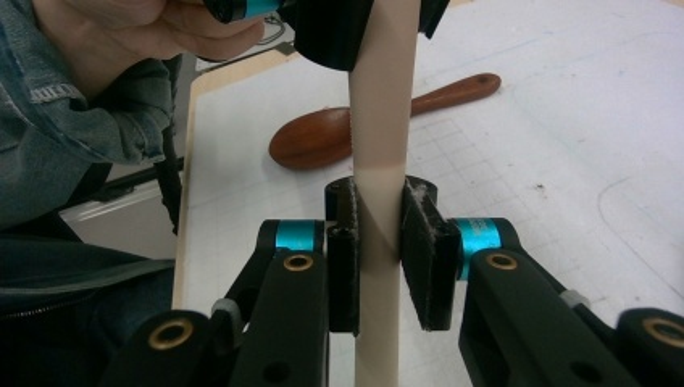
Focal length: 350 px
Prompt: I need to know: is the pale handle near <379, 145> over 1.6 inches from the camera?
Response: Yes

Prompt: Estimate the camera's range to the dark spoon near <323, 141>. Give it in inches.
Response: 12.1

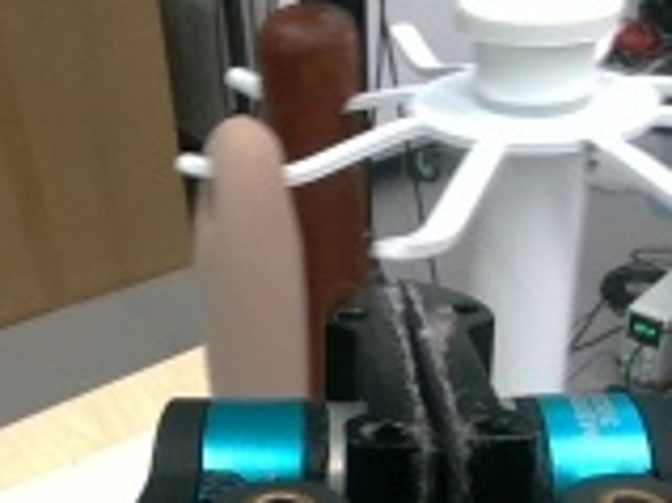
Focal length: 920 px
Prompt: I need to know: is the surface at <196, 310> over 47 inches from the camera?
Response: Yes

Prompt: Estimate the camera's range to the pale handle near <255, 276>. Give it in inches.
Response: 5.5

